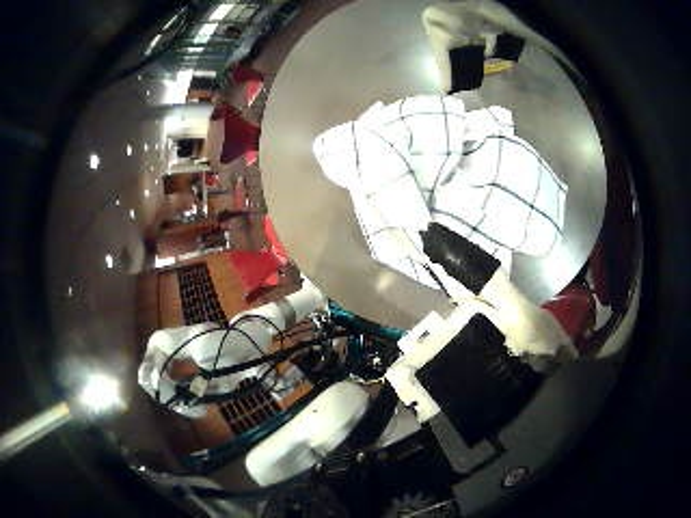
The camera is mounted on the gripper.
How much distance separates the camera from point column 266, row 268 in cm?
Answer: Depth: 124.2 cm.
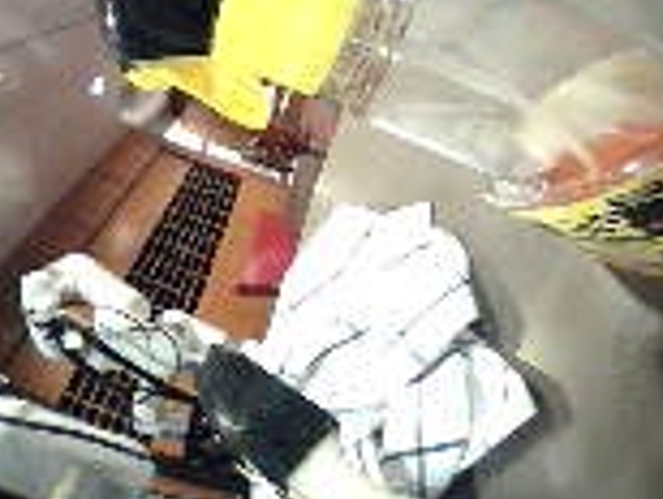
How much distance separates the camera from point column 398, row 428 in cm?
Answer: Depth: 19.1 cm.
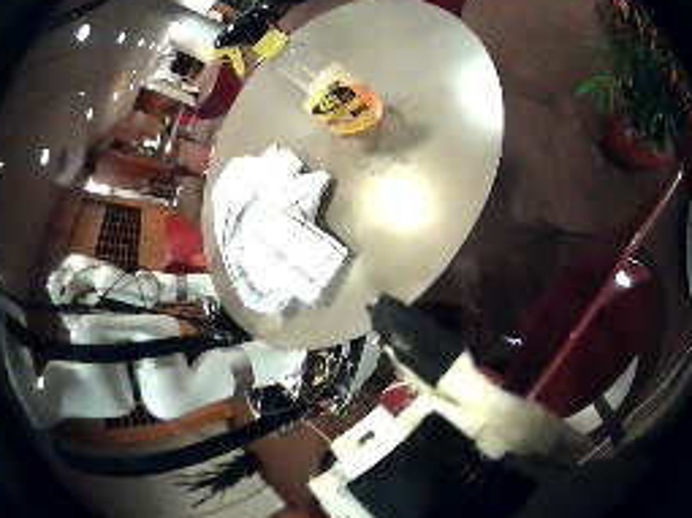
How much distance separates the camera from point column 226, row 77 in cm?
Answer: Depth: 106.4 cm.
